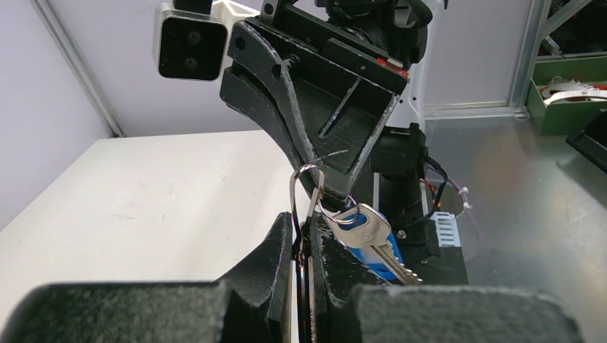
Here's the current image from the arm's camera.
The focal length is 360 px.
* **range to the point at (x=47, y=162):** 80.2 cm
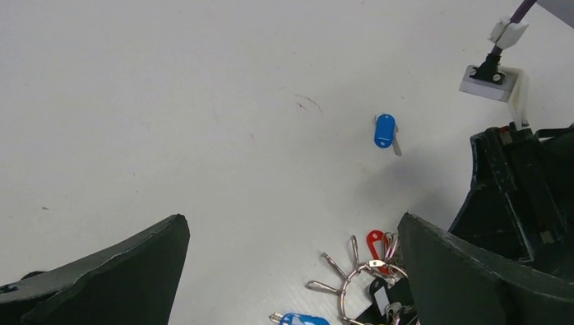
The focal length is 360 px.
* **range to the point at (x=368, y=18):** 55.6 cm
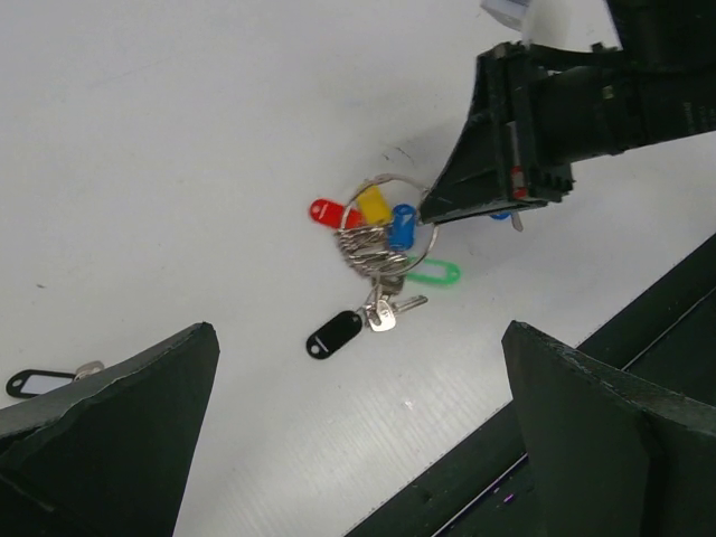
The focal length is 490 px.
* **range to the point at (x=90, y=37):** 48.9 cm
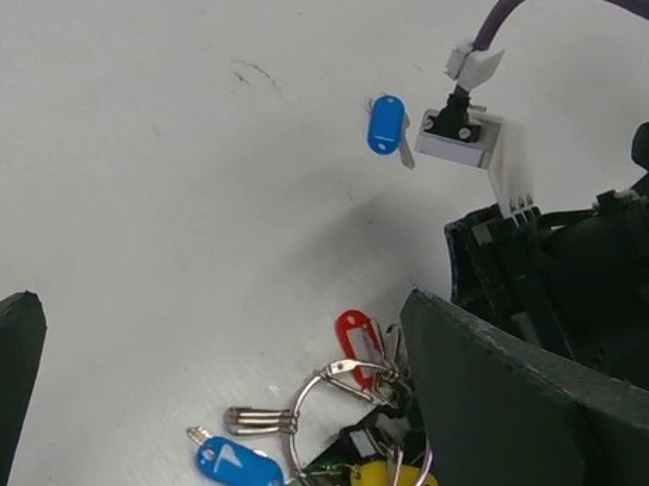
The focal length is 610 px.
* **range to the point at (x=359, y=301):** 38.8 cm
